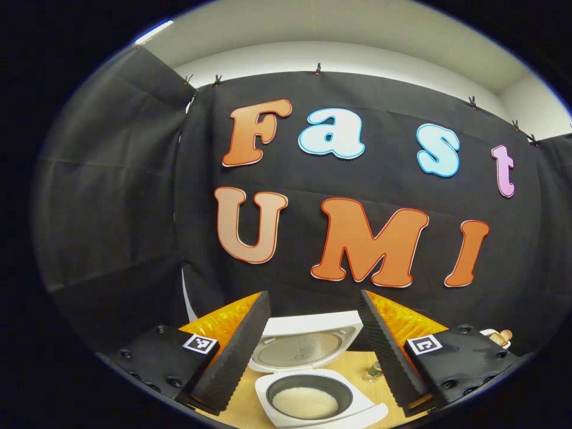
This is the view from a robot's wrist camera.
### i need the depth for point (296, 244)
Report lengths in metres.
0.651 metres

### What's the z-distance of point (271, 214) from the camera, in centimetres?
67.2 centimetres

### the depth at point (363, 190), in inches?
22.9 inches

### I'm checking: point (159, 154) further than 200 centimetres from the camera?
No

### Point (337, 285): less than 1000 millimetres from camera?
Yes

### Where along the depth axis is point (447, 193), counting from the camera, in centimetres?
49.1 centimetres

